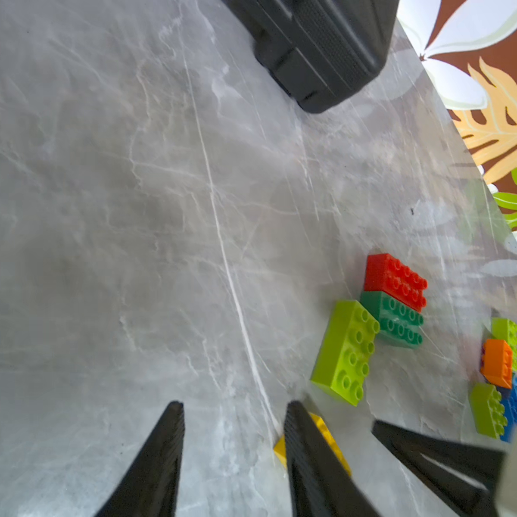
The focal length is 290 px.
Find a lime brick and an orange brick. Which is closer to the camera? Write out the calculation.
Lime brick: at (340, 370), depth: about 20.2 cm
Orange brick: at (498, 356), depth: about 37.2 cm
Depths: 20.2 < 37.2
Answer: lime brick
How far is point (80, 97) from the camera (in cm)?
14.4
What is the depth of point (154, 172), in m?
0.16
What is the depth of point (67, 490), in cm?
12.5
